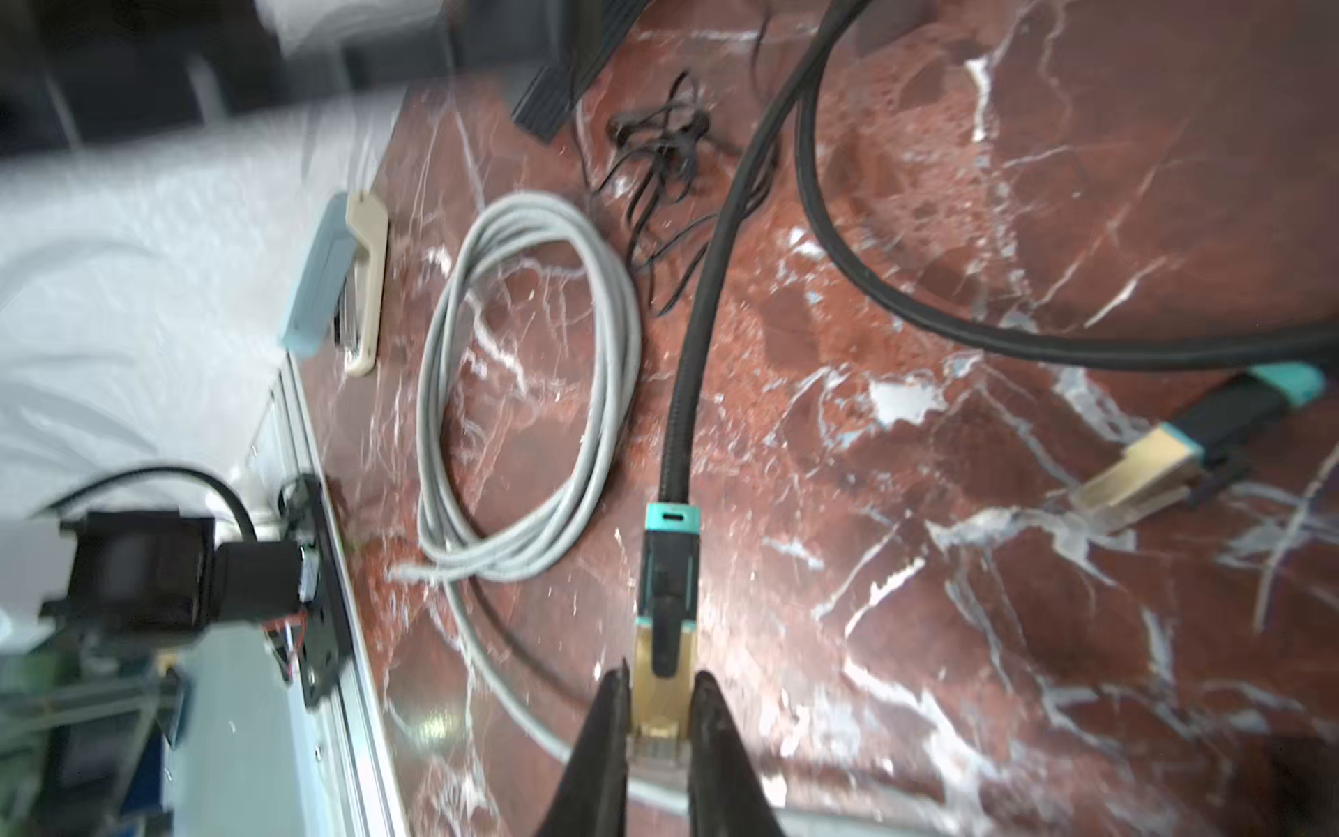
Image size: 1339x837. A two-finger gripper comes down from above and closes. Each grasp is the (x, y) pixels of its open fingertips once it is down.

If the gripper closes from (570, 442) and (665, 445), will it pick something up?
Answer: Yes

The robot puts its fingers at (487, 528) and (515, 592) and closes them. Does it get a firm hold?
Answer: No

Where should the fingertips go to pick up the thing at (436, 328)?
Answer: [[469, 604], [487, 524]]

